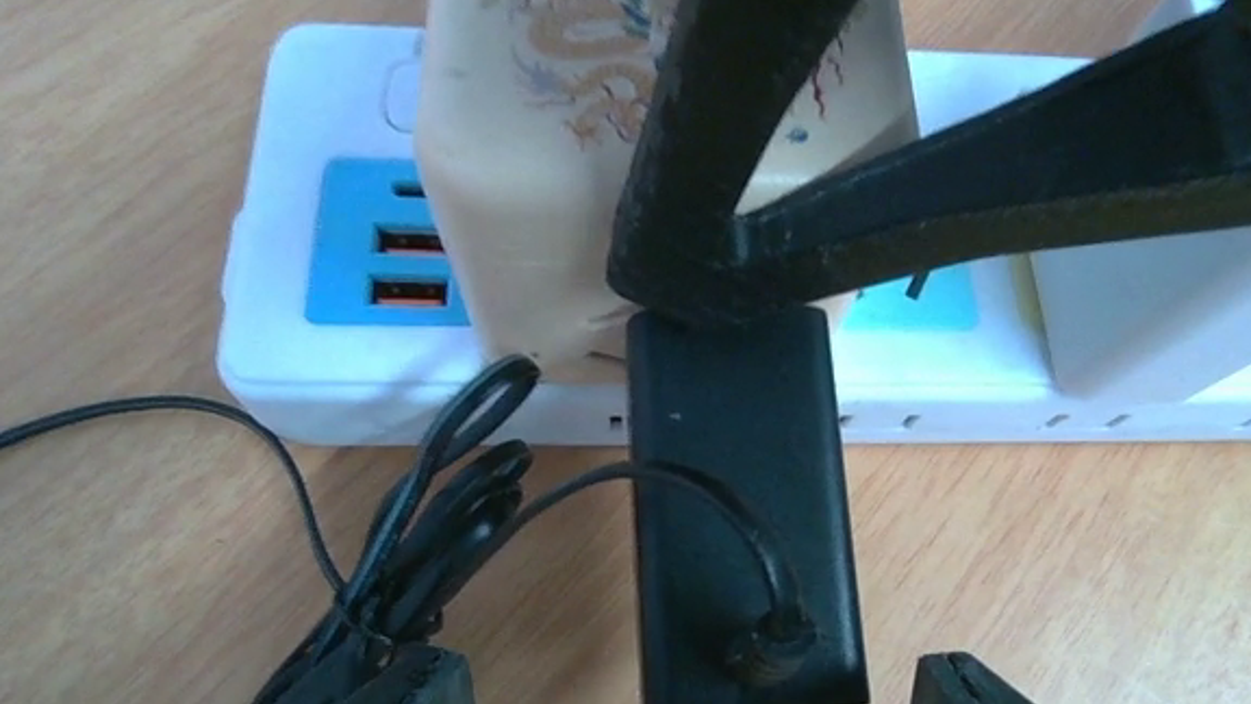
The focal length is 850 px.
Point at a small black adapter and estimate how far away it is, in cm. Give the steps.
Location: (730, 405)
Edge pixels: (636, 517), (849, 507)
Span in the image = √((849 - 636)² + (517 - 507)²) = 213 px
Real span ≈ 2.4 cm
Distance = focal length × real span / span in the image = 850 × 2.4 / 213 = 9.6 cm
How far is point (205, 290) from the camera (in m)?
0.173
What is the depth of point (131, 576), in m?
0.152
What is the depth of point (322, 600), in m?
0.154
